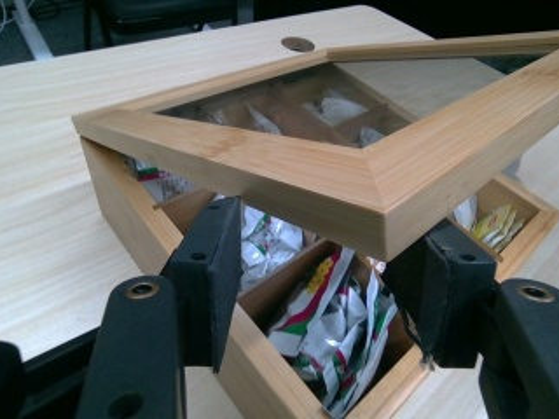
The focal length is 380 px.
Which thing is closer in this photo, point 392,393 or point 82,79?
point 392,393

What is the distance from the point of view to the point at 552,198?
38.3 centimetres

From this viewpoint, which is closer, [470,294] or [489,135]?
[470,294]

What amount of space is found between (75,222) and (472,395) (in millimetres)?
297

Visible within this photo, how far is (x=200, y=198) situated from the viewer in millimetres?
224

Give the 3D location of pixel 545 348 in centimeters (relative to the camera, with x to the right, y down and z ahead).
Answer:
(3.8, 2.0, 5.3)

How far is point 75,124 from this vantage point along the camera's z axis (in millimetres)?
237

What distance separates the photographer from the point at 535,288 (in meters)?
0.065

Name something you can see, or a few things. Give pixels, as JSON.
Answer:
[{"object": "tea bags", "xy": [325, 315]}]

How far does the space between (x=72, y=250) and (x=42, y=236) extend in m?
0.025

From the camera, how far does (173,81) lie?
17.09 inches

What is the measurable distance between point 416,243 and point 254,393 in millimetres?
127

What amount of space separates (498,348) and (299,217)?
0.048 m

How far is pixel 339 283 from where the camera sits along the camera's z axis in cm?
19.6

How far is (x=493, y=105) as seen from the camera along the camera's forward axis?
0.112 m

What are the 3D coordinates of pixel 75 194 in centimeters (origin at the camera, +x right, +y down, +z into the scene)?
(-16.1, -1.2, 30.1)

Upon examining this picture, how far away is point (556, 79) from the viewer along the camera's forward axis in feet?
0.445

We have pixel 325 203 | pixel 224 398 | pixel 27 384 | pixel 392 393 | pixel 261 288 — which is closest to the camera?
pixel 27 384
